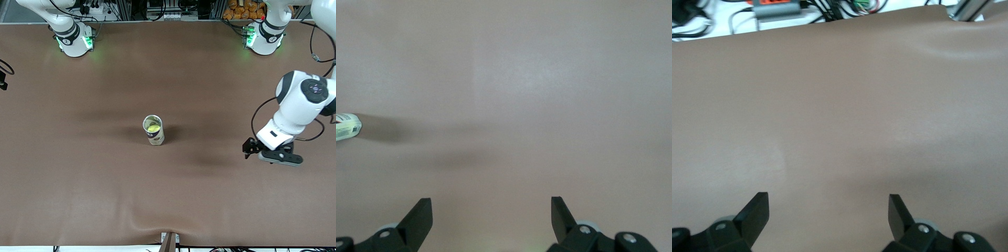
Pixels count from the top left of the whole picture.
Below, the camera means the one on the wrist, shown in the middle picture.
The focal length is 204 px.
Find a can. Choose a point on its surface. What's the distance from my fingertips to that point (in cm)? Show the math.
Where the fingertips would meet: pixel (492, 200), depth ≈ 16.4 cm
Can: pixel (347, 126), depth ≈ 53.2 cm
Forward = object depth − fingertip depth = 53.2 − 16.4 = 36.8 cm
Right of the fingertips ≈ -40.6 cm
Down from the fingertips ≈ -6.0 cm
Straight-line distance = √(forward² + right² + down²) = √(36.8² + (-40.6)² + (-6.0)²) = 55.1 cm
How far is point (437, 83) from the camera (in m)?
0.596
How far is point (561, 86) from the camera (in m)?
0.609
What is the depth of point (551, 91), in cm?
61.0
